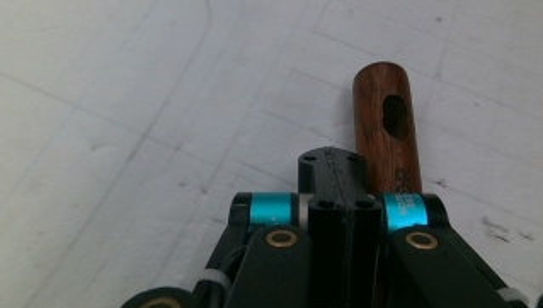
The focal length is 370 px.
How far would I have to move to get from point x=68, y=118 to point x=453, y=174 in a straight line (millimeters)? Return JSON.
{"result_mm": 124}

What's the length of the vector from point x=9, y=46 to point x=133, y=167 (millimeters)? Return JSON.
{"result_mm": 66}

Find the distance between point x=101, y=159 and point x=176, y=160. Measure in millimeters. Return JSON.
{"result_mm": 23}

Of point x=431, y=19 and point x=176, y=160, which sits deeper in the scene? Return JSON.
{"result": "point x=431, y=19"}

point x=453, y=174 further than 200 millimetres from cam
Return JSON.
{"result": false}

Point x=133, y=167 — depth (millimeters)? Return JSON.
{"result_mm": 114}

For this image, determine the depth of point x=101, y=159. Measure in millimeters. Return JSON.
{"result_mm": 115}

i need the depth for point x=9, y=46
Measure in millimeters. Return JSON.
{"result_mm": 132}

